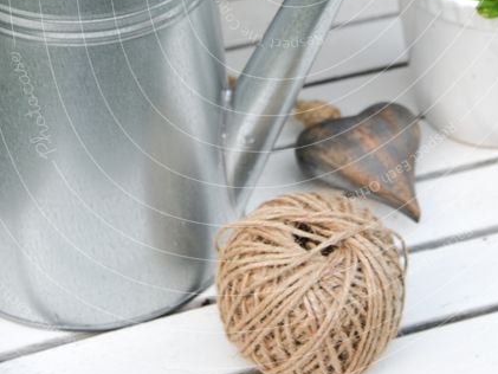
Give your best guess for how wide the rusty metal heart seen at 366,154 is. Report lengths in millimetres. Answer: roughly 67 millimetres
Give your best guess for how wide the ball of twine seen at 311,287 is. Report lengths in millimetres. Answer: roughly 96 millimetres
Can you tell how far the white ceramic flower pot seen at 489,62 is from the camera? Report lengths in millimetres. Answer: roughly 1070 millimetres
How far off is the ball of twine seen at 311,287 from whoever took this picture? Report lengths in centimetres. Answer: roughly 92.8 centimetres
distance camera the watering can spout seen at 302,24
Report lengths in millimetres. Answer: roughly 962 millimetres
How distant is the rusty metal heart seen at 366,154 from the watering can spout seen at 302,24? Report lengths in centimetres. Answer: roughly 13.1 centimetres
